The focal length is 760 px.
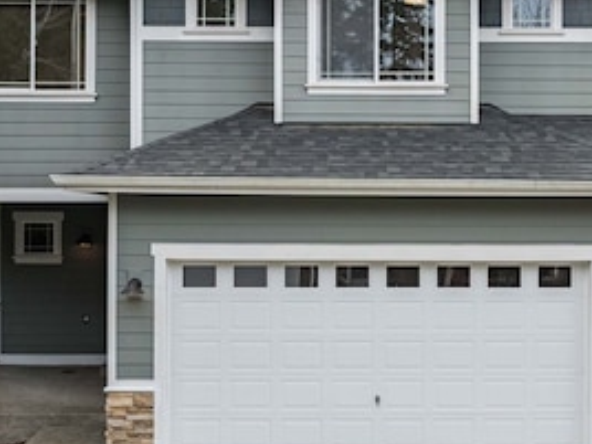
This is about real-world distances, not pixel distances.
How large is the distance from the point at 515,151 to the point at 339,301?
2.57 m

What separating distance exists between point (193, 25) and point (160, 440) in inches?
196

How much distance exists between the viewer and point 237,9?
9540 mm

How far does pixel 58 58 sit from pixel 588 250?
7027mm

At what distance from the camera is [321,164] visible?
7.95m

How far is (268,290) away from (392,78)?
9.92ft

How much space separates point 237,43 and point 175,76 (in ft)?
2.87

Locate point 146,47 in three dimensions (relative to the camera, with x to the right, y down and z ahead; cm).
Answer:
(-184, -218, 952)

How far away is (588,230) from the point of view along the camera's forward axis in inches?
306

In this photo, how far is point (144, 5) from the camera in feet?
31.1

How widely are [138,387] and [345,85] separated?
4.15 m

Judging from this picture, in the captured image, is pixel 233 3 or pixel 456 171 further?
pixel 233 3

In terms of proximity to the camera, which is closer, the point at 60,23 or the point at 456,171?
the point at 456,171

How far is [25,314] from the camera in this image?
39.1 feet

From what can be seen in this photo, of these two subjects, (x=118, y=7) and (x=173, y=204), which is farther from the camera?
(x=118, y=7)

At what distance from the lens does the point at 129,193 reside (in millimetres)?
7842

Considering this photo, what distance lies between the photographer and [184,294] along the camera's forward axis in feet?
26.5

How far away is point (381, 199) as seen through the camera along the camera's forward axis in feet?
25.8

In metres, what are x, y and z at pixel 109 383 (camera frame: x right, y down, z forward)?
(-1.91, 1.66, 8.02)

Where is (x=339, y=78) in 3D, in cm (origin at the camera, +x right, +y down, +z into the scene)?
(53, -174, 908)

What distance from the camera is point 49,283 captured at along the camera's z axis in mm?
11871
